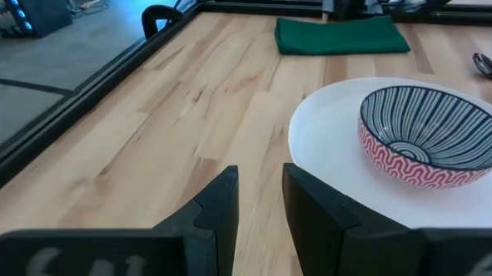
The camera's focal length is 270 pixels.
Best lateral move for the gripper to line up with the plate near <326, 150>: right.
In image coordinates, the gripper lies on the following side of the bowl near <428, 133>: left.
